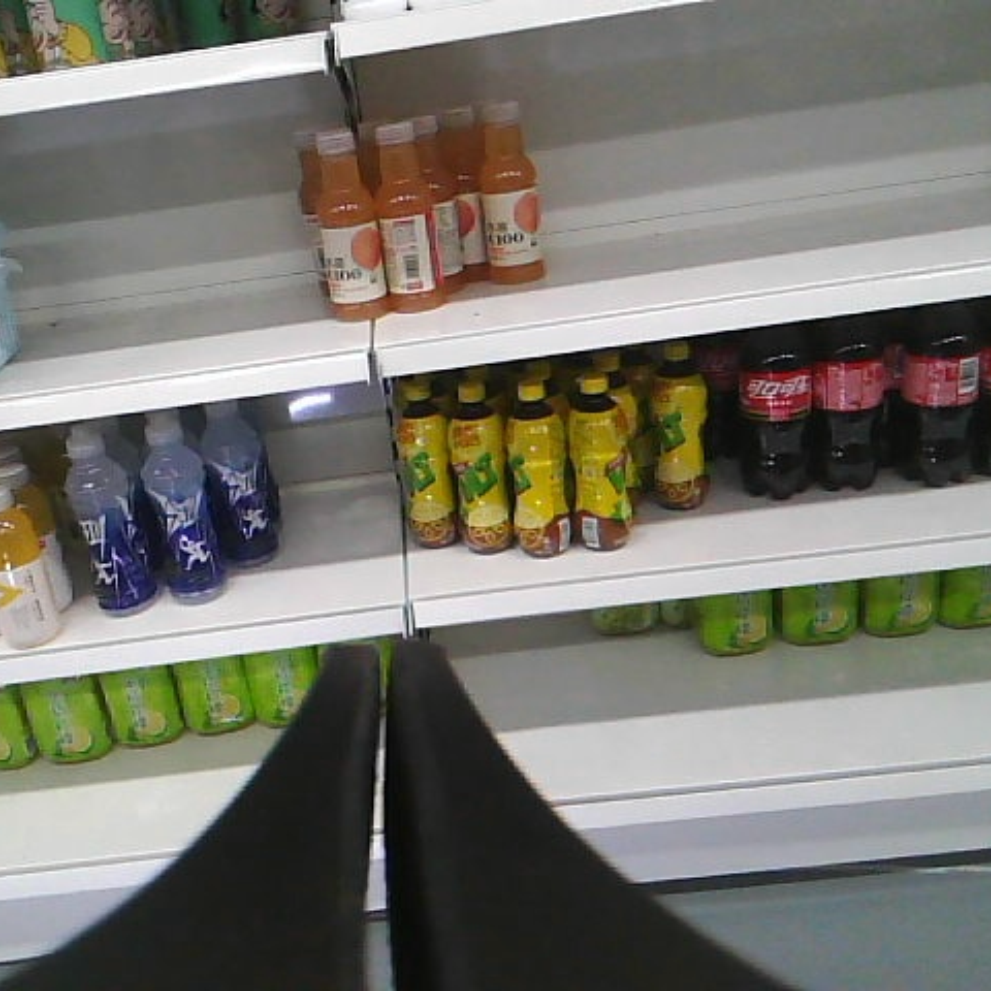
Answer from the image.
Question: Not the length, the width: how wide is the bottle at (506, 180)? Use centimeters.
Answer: ~6 centimeters

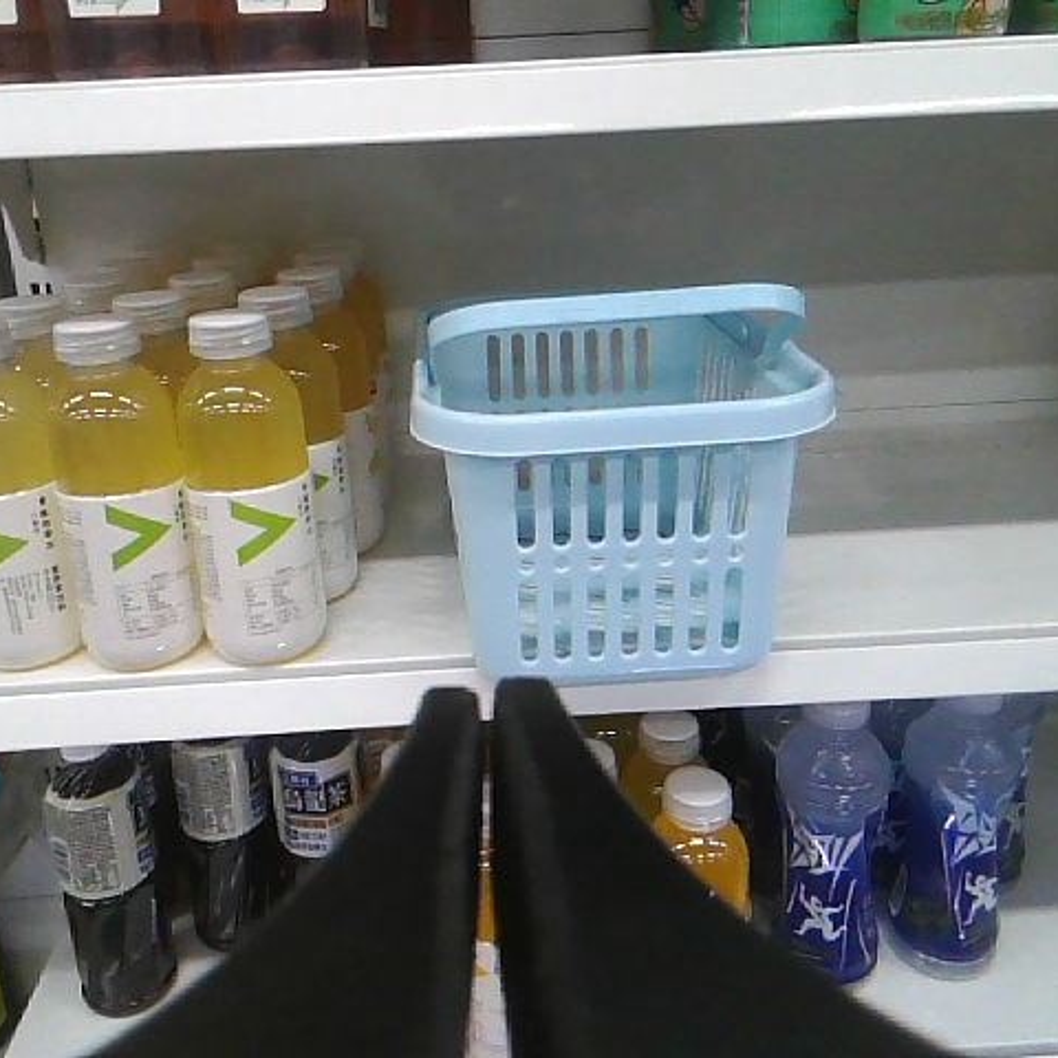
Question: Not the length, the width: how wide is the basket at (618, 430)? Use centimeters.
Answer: ~16 centimeters

